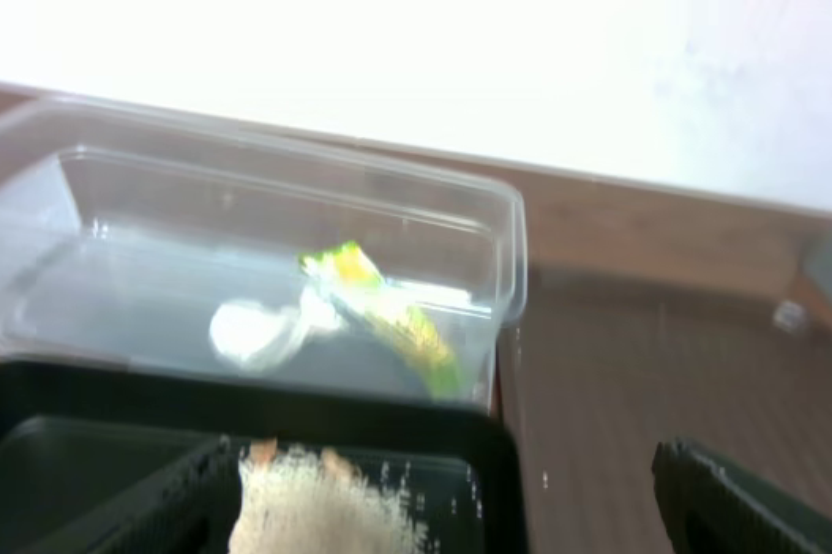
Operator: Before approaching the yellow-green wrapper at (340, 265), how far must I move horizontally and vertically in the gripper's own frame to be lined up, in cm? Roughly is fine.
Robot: Left: 7 cm, down: 7 cm
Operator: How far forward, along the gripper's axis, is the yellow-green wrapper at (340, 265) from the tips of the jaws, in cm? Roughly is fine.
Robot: 25 cm
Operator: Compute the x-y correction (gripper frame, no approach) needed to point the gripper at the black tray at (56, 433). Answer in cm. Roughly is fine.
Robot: Left: 20 cm, down: 11 cm
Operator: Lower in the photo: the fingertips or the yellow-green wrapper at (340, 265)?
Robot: The fingertips
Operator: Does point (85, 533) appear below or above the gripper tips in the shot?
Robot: Below
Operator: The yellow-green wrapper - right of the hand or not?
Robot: No
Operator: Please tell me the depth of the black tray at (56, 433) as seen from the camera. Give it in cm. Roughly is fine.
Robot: 26 cm
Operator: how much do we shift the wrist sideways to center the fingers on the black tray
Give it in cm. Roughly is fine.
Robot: Left: 20 cm
